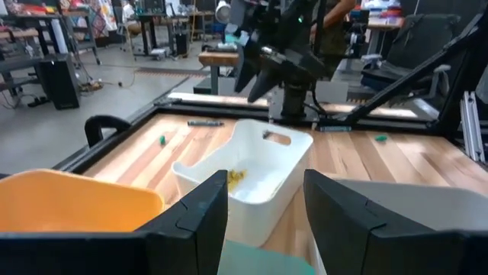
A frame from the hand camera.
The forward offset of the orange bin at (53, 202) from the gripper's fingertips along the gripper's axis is 17 cm.
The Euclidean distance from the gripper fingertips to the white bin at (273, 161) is 33 cm.
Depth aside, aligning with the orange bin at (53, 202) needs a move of 25 cm left and 12 cm down.
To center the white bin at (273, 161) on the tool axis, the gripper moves 4 cm right and 13 cm down.
